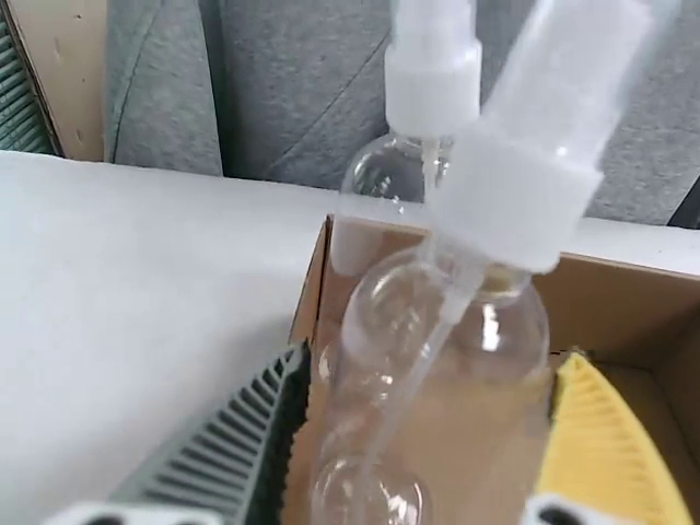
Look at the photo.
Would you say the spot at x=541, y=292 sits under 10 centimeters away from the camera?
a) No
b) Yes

a) No

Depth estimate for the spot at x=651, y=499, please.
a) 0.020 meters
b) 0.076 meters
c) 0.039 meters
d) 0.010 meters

b) 0.076 meters

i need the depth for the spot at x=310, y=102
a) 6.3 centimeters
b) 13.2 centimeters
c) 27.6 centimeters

c) 27.6 centimeters

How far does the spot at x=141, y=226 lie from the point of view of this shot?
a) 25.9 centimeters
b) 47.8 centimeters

a) 25.9 centimeters

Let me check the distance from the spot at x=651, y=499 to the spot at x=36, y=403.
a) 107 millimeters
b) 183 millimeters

b) 183 millimeters

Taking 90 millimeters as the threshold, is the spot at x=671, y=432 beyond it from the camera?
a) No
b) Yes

b) Yes

